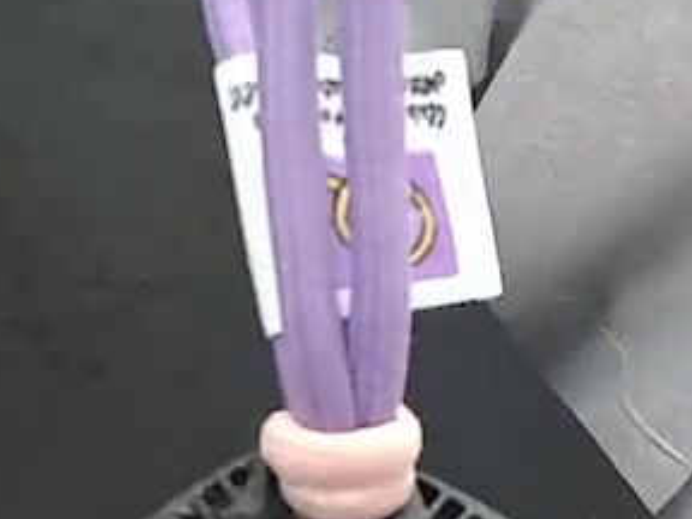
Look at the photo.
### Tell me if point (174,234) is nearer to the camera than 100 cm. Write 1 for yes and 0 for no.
1

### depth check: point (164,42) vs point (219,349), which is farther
point (164,42)

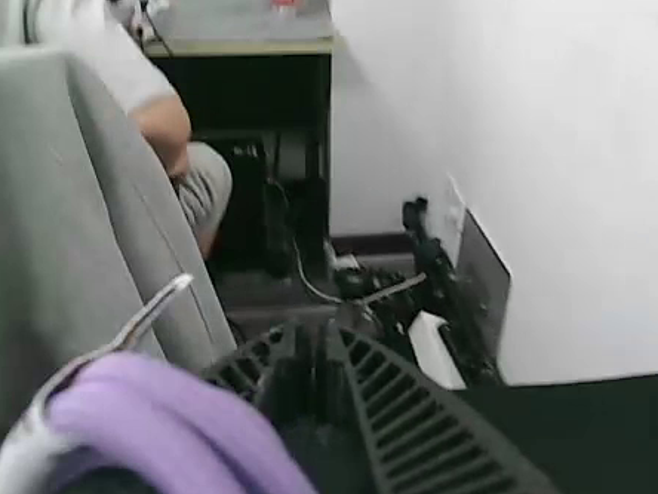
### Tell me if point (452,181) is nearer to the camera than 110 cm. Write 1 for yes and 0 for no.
0

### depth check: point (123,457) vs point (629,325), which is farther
point (629,325)

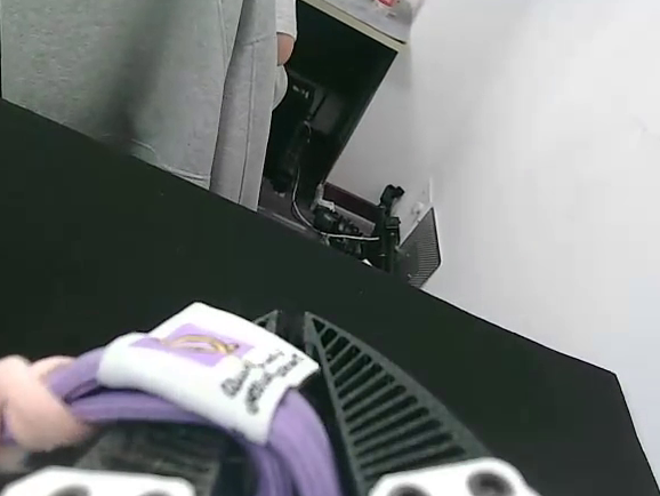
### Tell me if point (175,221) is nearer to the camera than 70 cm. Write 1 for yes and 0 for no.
1

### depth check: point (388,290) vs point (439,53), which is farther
point (439,53)

